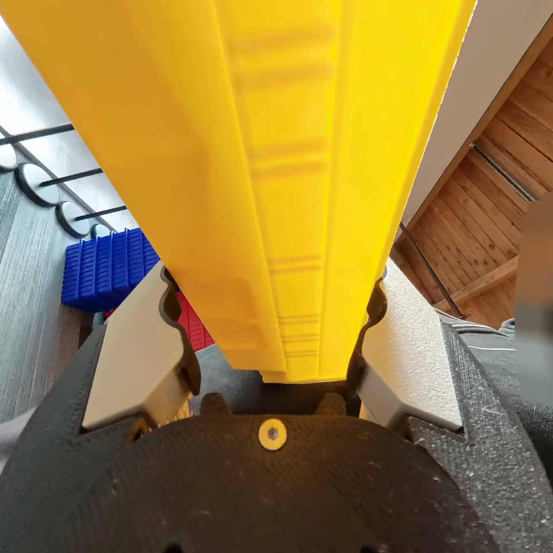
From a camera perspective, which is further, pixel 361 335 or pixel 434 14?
pixel 361 335

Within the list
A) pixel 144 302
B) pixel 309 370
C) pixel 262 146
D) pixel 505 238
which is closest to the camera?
pixel 262 146

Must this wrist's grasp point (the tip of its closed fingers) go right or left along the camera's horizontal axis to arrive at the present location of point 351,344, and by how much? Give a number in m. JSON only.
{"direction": "right", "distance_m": 0.047}

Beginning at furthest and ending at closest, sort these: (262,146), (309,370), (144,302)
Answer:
1. (309,370)
2. (144,302)
3. (262,146)

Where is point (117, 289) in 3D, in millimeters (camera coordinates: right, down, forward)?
(-900, 76, 1309)

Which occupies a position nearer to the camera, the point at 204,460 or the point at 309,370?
the point at 204,460

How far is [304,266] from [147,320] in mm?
65

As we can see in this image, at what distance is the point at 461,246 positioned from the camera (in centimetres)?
275.1

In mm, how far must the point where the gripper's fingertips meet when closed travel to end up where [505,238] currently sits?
3079

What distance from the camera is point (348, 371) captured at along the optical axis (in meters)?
0.083

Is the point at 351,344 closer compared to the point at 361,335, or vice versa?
the point at 361,335

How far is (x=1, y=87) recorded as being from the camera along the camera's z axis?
1.282 meters

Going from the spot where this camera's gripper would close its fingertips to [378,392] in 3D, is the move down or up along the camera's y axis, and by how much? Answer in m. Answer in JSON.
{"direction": "down", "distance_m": 0.047}

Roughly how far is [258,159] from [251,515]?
0.084 m

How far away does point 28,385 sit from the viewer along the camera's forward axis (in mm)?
1014

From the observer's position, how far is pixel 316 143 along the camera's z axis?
0.224 feet

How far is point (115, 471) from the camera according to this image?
45 mm

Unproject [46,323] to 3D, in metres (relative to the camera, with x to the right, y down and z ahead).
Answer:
(-1.164, 0.237, 1.175)

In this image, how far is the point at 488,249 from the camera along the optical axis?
245.2 cm

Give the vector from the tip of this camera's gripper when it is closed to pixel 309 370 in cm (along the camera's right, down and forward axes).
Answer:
(2.4, 8.4, 1.9)

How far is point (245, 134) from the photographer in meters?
0.067

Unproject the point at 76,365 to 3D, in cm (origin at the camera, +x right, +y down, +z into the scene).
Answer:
(-5.9, 2.6, 6.9)

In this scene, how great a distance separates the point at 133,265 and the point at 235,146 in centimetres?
151.3

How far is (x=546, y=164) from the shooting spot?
181.3 cm

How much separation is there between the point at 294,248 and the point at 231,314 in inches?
2.25

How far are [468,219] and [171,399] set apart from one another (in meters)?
3.381

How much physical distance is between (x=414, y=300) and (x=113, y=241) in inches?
67.56
